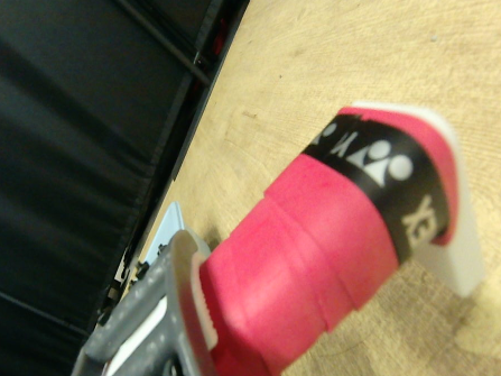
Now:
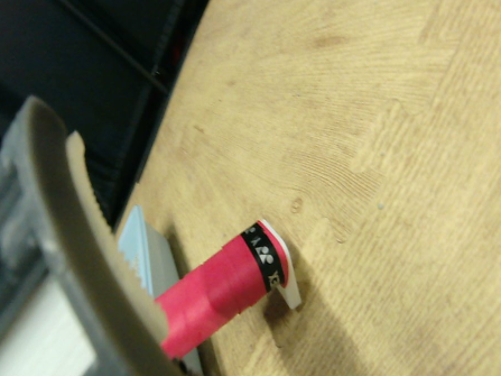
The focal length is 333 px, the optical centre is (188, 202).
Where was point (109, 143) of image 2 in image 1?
[143, 137]
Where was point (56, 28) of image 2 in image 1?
[91, 10]
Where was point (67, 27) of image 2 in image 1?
[103, 9]
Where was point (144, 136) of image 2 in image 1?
[181, 130]
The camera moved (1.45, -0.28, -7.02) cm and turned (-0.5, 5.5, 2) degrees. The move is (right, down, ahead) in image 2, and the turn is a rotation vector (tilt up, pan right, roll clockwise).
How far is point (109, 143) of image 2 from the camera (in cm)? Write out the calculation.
In image 1: (143, 137)
Lens distortion: small
Corrected for the turn = (143, 137) rotated by (0.5, -5.5, -2) degrees = (107, 135)
Parallax in y = 135 - 143 = -8 px, too small to triangulate
Depth ~ 72.4 cm
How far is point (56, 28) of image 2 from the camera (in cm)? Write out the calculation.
In image 1: (91, 10)
Lens distortion: small
Corrected for the turn = (91, 10) rotated by (0.5, -5.5, -2) degrees = (48, 4)
Parallax in y = 4 - 28 = -24 px
Pixels from centre = 4 - 202 = -198 px
Depth = (focal length * move down - pixels from centre * move ahead) / parallax = (333 * (-0.28) - (-198) * (-7.02)) / (-24) = (-93.24 - 1389.96) / (-24) = -1483.2 / (-24) = 61.8 cm
